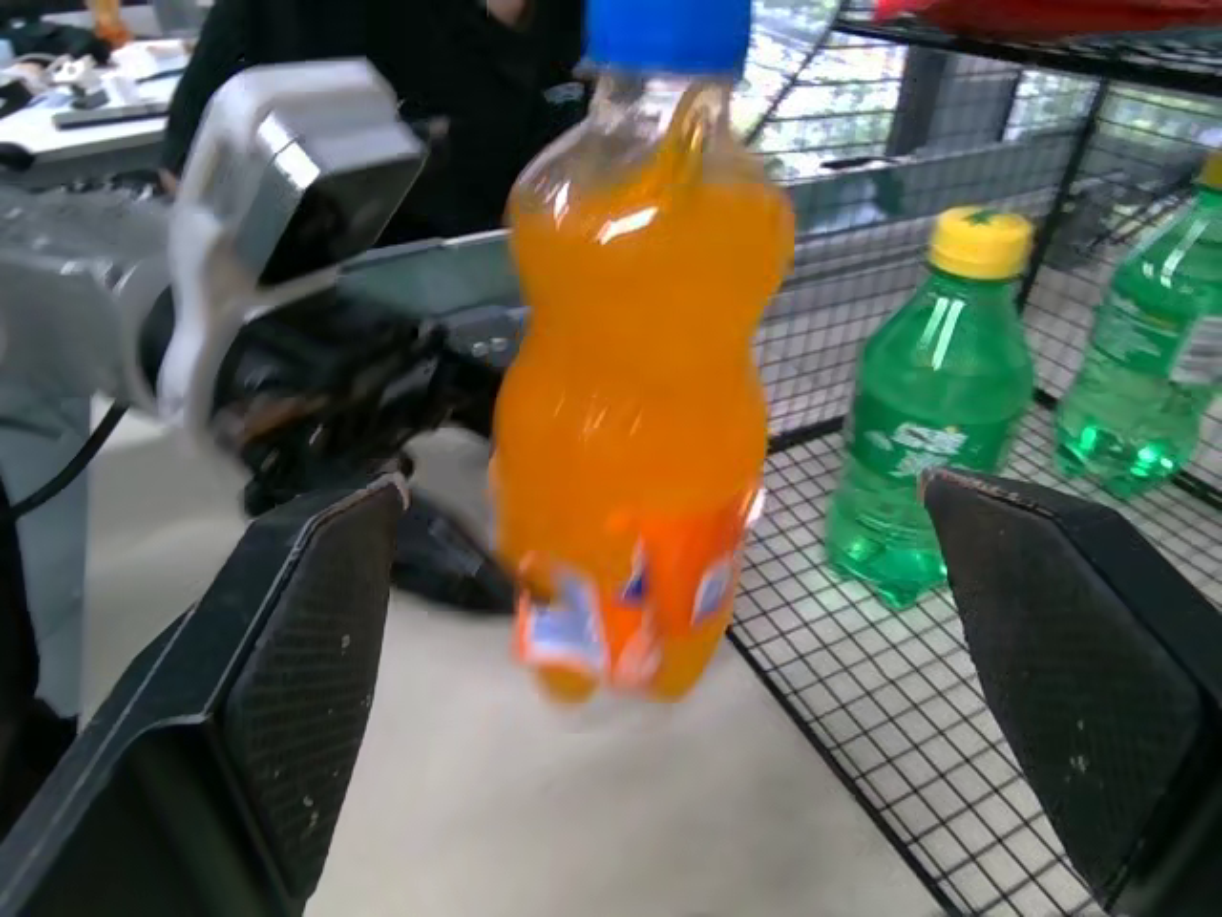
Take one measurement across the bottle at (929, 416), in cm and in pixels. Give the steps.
True size ≈ 15.1 cm
Opposite edges: (859, 579), (1016, 216)
Apparent size = √((1016 - 859)² + (579 - 216)²) = 395 px
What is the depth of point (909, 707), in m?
0.278
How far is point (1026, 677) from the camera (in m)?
0.079
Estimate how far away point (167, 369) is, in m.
0.208
